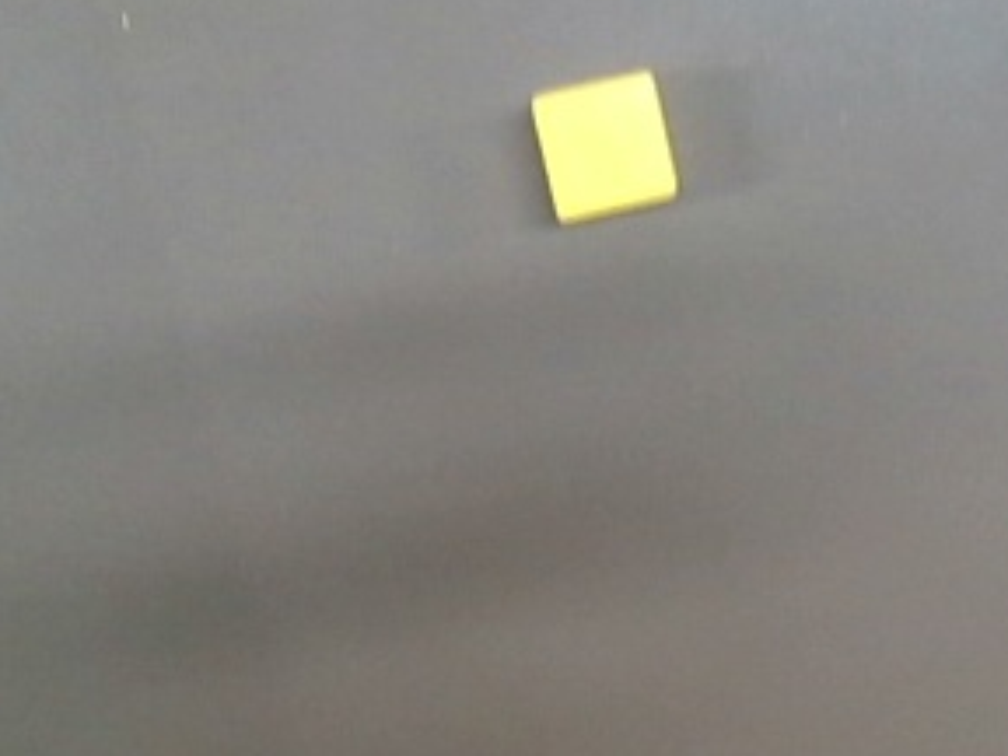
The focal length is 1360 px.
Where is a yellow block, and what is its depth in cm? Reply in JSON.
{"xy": [603, 134], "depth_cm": 54.9}
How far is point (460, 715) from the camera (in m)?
0.65
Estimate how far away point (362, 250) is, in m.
0.60
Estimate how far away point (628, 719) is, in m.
0.65
